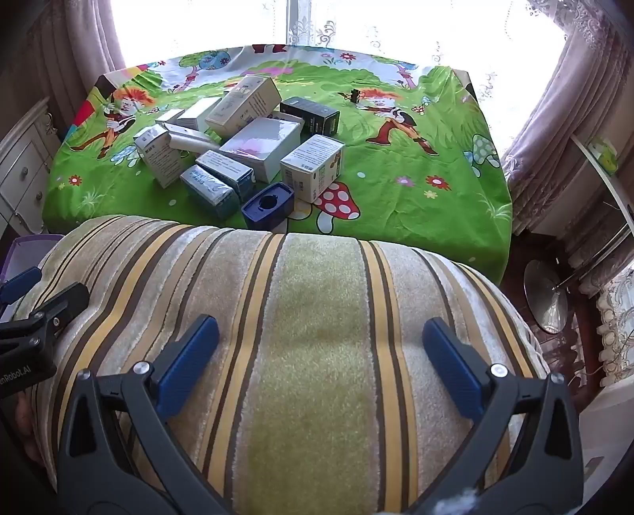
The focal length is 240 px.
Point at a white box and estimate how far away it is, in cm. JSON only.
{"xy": [312, 172], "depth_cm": 22.1}
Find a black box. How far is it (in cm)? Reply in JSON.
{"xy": [310, 116], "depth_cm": 30.1}
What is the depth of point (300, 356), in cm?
9.7
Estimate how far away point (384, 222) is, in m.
0.25
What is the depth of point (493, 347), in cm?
9.7
